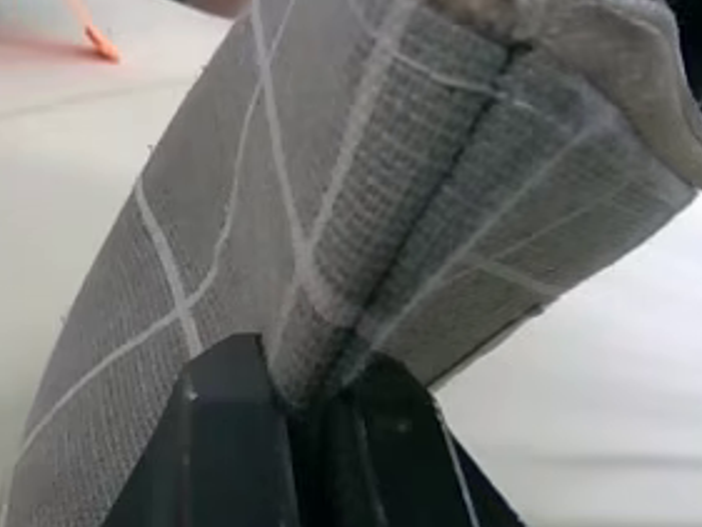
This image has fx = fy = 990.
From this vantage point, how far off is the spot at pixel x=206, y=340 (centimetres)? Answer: 11.0 centimetres.
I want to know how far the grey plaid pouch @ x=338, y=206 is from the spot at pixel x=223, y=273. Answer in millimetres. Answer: 42 millimetres.
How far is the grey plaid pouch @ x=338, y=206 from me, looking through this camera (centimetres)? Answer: 7.4 centimetres.
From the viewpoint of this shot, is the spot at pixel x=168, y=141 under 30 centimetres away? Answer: Yes.
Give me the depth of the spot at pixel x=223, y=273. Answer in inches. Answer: 4.5 inches.
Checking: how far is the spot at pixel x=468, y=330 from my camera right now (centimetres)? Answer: 8.5 centimetres.
